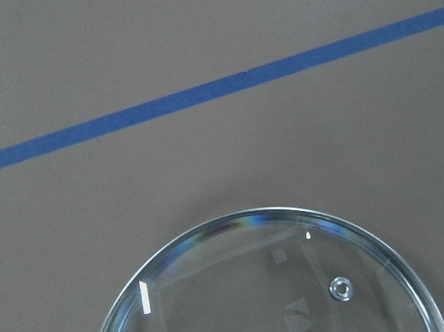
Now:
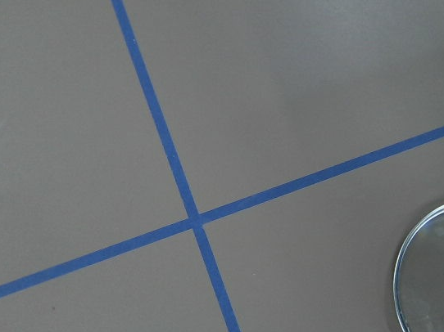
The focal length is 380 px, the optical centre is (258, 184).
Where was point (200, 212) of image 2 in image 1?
out of view
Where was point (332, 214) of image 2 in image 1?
[16, 230]
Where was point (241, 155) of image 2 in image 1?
out of view
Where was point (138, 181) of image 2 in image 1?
out of view
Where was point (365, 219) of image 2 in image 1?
[78, 239]
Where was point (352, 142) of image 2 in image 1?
[66, 102]
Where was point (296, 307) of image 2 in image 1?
out of view
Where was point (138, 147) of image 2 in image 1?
out of view
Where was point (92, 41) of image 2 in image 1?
out of view
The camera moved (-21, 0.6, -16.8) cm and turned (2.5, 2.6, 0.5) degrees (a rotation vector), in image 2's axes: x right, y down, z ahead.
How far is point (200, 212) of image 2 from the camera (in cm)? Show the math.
Same point in image 1: out of view, so can't triangulate
Depth by eye ≈ 35.3 cm
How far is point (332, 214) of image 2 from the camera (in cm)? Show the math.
Same point in image 1: (16, 230)
Lens distortion: small
Without the rotation = (16, 230) rotated by (-2.5, -2.6, -0.5) degrees = (-10, 251)
Shift in x = -10 - 332 = -342 px
Pixels from centre = -10 - 258 = -268 px
Depth = (focal length × move right - pixels from centre × move ahead) / shift = (380 × (-21) - (-268) × (-16.8)) / (-342) = (-7980 - 4502.4) / (-342) = -12482.4 / (-342) = 36.5 cm
